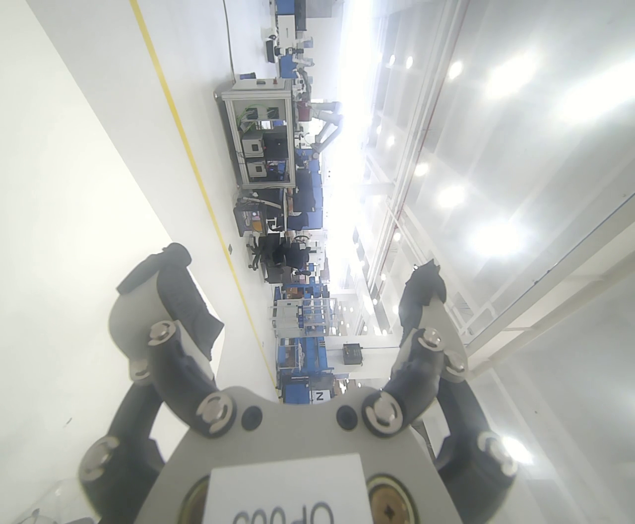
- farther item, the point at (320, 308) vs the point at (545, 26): The point at (320, 308)
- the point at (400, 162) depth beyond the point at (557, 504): 2.1 m
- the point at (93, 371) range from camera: 0.3 m
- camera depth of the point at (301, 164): 3.6 m
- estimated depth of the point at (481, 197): 3.5 m
